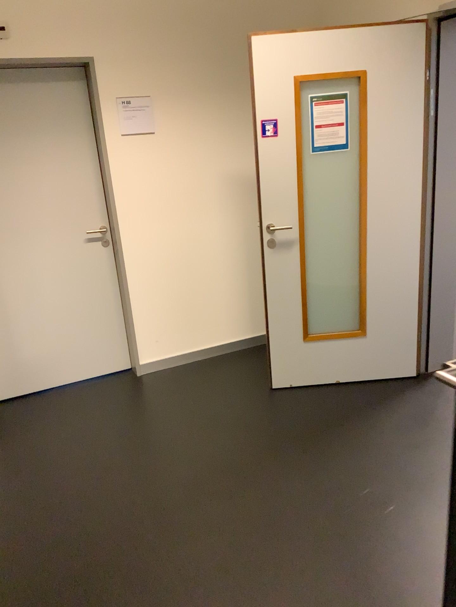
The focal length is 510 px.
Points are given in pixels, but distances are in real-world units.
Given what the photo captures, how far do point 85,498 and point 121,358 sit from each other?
1379 mm

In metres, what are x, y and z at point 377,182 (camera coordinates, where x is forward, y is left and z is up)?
(2.79, -0.83, 0.63)

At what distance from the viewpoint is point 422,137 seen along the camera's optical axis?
2.76 m

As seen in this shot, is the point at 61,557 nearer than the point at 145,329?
Yes

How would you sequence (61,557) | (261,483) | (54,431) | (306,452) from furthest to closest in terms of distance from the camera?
1. (54,431)
2. (306,452)
3. (261,483)
4. (61,557)

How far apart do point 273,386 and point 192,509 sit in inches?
43.5

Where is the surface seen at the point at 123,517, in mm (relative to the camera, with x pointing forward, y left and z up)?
(2129, 436, -928)

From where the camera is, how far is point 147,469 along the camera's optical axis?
2.44m

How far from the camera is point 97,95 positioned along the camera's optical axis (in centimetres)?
299

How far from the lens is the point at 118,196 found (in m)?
3.15

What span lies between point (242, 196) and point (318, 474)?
1.98 m

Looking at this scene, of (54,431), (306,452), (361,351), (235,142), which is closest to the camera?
(306,452)

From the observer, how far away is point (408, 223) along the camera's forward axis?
2.88 meters

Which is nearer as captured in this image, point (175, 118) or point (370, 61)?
point (370, 61)

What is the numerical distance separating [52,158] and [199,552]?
235 centimetres

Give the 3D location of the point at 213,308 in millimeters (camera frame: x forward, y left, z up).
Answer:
(3646, 95, -82)

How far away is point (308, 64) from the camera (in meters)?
2.61

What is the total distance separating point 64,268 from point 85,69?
1210mm

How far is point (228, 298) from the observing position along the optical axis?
3.68 metres

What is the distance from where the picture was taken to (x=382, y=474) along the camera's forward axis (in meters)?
2.26

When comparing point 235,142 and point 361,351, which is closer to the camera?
point 361,351

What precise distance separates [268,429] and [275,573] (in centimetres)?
97

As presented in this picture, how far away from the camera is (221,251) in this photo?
140 inches
